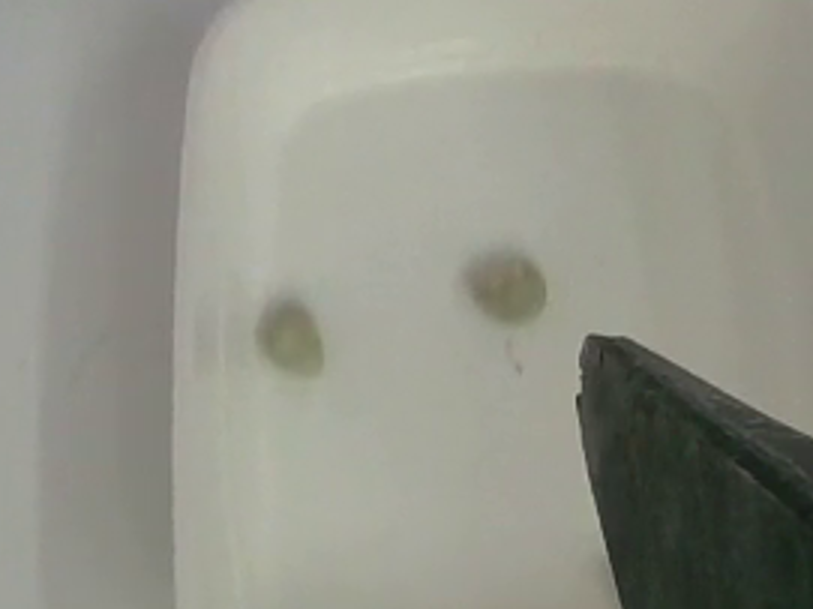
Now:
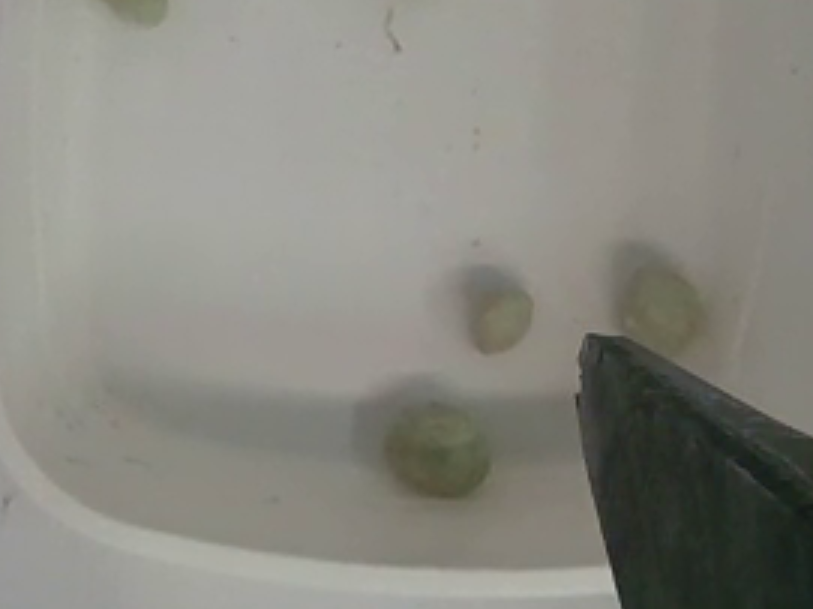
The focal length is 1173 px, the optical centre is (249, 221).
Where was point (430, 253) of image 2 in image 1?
[572, 543]
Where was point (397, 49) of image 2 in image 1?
[518, 370]
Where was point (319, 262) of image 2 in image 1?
[475, 560]
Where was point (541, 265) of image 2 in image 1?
hidden
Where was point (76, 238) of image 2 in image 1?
[267, 558]
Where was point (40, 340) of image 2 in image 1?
out of view
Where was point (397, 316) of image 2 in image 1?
[550, 603]
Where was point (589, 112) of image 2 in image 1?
hidden
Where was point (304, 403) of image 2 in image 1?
out of view
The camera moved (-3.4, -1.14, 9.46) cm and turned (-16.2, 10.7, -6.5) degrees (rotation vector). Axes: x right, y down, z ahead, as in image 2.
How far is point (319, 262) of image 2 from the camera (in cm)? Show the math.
Match in image 1: (475, 560)
Lens distortion: small
With the camera's turn undone = (475, 560) rotated by (16.2, -10.7, 6.5) degrees = (229, 226)
Disparity in x = 229 - 319 = -90 px
Pixels from centre = 229 - 249 = -20 px
Depth = (focal length * move right - pixels from centre * move ahead) / disparity = (1173 * (-3.4) - (-20) * 9.46) / (-90) = (-3988.2 - (-189.2)) / (-90) = -3799 / (-90) = 42.2 cm
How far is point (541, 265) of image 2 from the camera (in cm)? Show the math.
Match in image 1: hidden, so can't triangulate
Estimated depth ~ 43.1 cm
